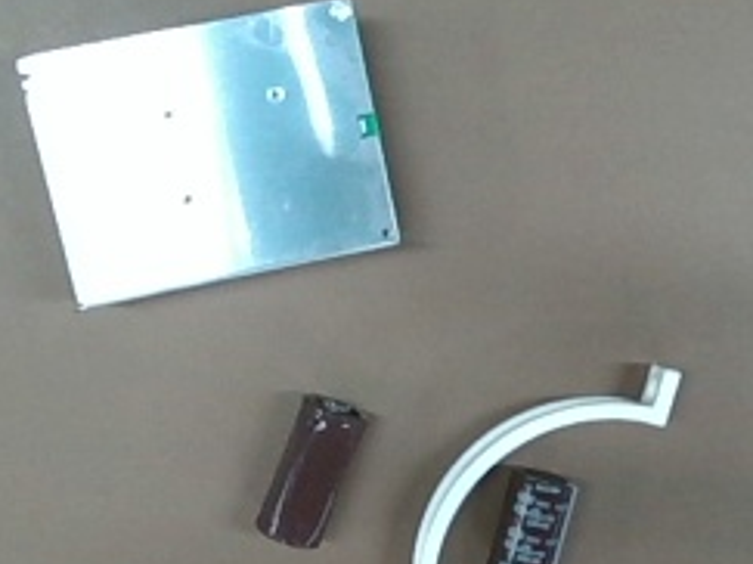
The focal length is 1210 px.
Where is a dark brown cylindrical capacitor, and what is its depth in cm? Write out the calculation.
Pixel: (299, 500)
Edge pixels: (283, 543), (338, 402)
Span in pixels = sqrt((338 - 283)^2 + (543 - 402)^2) = 151 px
Real span: about 6.5 cm
Depth = focal length * real span / span in pixels = 1210 * 6.5 / 151 = 52.1 cm
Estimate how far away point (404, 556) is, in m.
0.55
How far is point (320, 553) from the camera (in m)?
0.54
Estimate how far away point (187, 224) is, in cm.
47.5
